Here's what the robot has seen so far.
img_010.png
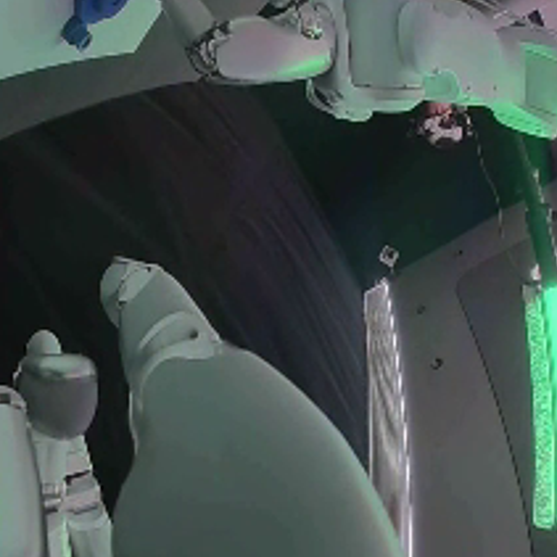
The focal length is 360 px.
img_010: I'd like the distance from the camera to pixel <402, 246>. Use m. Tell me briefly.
Roughly 3.33 metres from the viewpoint.

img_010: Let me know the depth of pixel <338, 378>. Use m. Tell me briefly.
Somewhere near 2.11 metres.

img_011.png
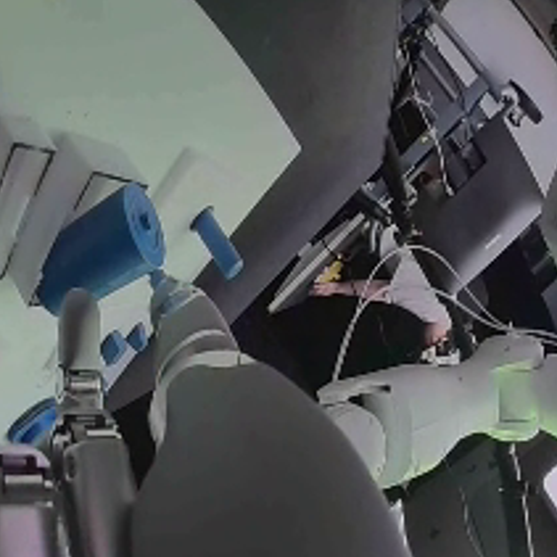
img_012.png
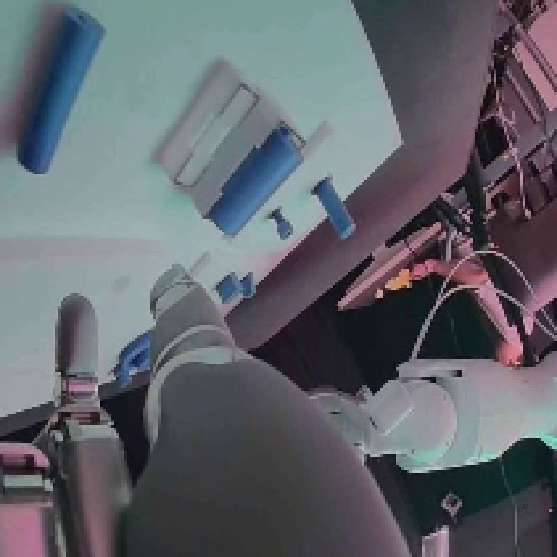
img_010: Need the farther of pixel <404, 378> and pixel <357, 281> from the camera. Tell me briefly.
Pixel <357, 281> is deeper.

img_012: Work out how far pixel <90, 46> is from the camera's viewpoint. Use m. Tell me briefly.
0.10 metres or so.

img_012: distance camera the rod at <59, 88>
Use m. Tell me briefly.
Close to 0.10 metres.

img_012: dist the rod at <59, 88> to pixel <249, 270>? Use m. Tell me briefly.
~0.29 metres

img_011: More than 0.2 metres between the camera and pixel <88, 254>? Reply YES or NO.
NO

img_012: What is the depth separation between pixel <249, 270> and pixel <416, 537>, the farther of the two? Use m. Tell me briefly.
I'd say 2.33 metres.

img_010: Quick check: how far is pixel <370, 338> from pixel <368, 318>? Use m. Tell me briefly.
~0.23 metres

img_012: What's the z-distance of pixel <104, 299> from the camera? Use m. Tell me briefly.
0.24 metres or so.

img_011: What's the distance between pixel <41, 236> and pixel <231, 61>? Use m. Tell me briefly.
Straight line: 0.12 metres.

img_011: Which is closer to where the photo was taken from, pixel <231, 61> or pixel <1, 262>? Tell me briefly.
Pixel <1, 262> is closer to the camera.

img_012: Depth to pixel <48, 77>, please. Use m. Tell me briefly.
Its depth is about 0.10 metres.

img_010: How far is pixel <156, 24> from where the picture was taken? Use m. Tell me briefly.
0.42 metres.

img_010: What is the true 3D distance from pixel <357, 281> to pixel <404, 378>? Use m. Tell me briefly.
I get 0.99 metres.

